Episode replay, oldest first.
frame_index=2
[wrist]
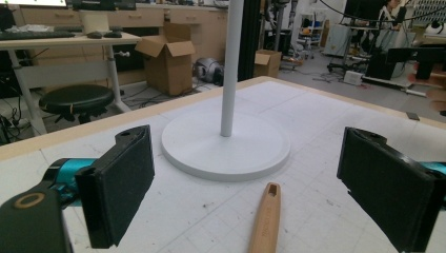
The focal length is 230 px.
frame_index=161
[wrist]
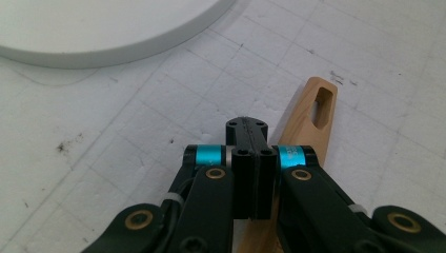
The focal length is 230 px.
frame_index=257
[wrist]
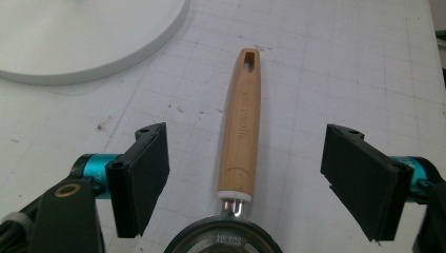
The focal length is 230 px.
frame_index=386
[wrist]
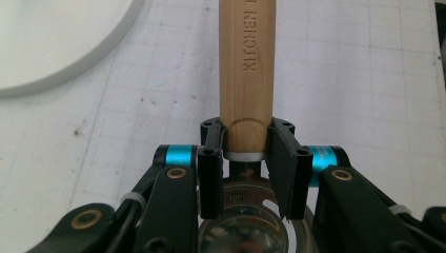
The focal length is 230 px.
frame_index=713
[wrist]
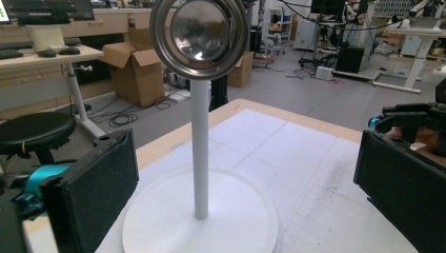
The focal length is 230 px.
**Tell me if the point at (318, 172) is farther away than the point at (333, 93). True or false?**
false

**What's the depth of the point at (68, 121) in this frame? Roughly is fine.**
Roughly 1.0 m.

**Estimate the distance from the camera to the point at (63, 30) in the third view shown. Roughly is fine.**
Roughly 0.2 m from the viewpoint.

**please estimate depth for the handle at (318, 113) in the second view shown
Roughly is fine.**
The camera is 0.1 m from the handle at (318, 113) in the second view shown.

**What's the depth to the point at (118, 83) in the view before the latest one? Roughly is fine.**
Looks like 0.2 m.

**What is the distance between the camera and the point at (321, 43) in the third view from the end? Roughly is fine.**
0.2 m or so.

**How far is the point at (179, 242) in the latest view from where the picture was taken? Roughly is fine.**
That's 0.3 m.

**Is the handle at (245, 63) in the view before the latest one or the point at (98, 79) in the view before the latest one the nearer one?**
The handle at (245, 63) in the view before the latest one is nearer.

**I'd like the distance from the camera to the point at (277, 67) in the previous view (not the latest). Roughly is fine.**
About 0.2 m from the camera.

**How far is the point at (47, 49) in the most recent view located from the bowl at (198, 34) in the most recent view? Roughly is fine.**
About 1.6 m.

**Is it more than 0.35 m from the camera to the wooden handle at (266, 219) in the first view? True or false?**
false

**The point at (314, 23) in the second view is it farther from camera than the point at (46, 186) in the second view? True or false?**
true

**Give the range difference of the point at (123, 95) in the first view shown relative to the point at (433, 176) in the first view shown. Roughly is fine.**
It's 2.2 m farther away.

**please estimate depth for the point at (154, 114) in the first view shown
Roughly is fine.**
About 0.5 m from the camera.

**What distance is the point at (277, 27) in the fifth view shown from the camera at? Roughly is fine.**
Around 4.7 m.

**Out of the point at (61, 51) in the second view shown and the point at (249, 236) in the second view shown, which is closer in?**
The point at (249, 236) in the second view shown is closer to the camera.

